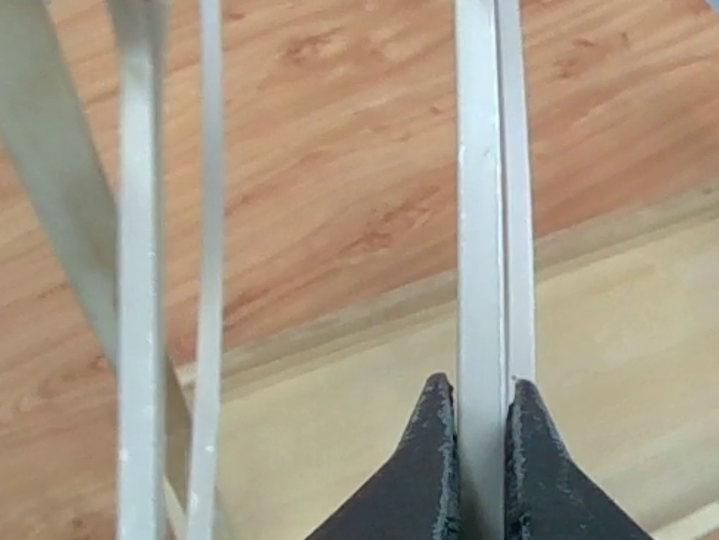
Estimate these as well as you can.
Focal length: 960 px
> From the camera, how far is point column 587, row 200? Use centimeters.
Approx. 76.0 centimeters
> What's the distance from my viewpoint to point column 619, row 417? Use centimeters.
Approx. 66.6 centimeters
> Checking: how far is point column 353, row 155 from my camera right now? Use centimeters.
Approx. 77.9 centimeters
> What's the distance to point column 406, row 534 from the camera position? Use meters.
Approx. 0.088 meters
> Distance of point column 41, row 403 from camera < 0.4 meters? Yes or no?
No
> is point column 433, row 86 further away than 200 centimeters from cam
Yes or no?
No
